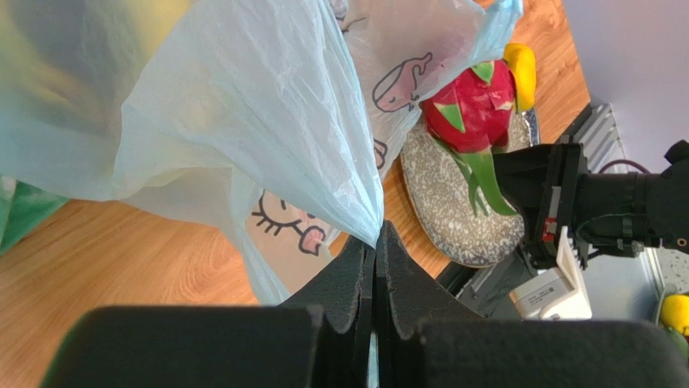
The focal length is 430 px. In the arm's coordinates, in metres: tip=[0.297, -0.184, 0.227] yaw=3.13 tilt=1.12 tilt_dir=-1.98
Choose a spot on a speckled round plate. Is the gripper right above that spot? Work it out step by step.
Speckled round plate: pixel (477, 240)
Spot straight below the gripper: (196, 223)
Offset right in the image: about 0.330 m
Offset up in the image: about -0.020 m
Image right, in the arm's axes = (cos(yaw), sin(yaw)) = (cos(3.13), sin(3.13)) = (-1.000, 0.012)
Image up, in the arm's axes = (-sin(yaw), cos(yaw)) = (-0.012, -1.000)
Move = offset right * image right + offset up * image up = 0.330 * (-1.000, 0.012) + (-0.020) * (-0.012, -1.000) = (-0.330, 0.024) m
Target = tip + move = (0.297, -0.184) + (-0.330, 0.024) = (-0.033, -0.160) m
Length of the move = sqrt((-0.330)^2 + 0.024^2) = 0.331 m
Lined up (within 0.02 m)? 0.331 >= 0.02, so no
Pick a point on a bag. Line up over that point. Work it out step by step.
Bag: pixel (128, 71)
Spot straight below the gripper: (196, 223)
Offset right in the image: about -0.057 m
Offset up in the image: about 0.093 m
Image right, in the arm's axes = (cos(yaw), sin(yaw)) = (cos(3.13), sin(3.13)) = (-1.000, 0.012)
Image up, in the arm's axes = (-sin(yaw), cos(yaw)) = (-0.012, -1.000)
Move = offset right * image right + offset up * image up = -0.057 * (-1.000, 0.012) + 0.093 * (-0.012, -1.000) = (0.056, -0.094) m
Target = tip + move = (0.297, -0.184) + (0.056, -0.094) = (0.353, -0.278) m
Length of the move = sqrt(0.056^2 + (-0.094)^2) = 0.109 m
Lined up before moving (within 0.02 m)? 0.109 >= 0.02, so no
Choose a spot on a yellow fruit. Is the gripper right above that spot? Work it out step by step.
Yellow fruit: pixel (518, 55)
Spot straight below the gripper: (196, 223)
Offset right in the image: about 0.324 m
Offset up in the image: about 0.192 m
Image right, in the arm's axes = (cos(yaw), sin(yaw)) = (cos(3.13), sin(3.13)) = (-1.000, 0.012)
Image up, in the arm's axes = (-sin(yaw), cos(yaw)) = (-0.012, -1.000)
Move = offset right * image right + offset up * image up = 0.324 * (-1.000, 0.012) + 0.192 * (-0.012, -1.000) = (-0.326, -0.188) m
Target = tip + move = (0.297, -0.184) + (-0.326, -0.188) = (-0.029, -0.372) m
Length of the move = sqrt((-0.326)^2 + (-0.188)^2) = 0.376 m
Lined up (within 0.02 m)? 0.376 >= 0.02, so no
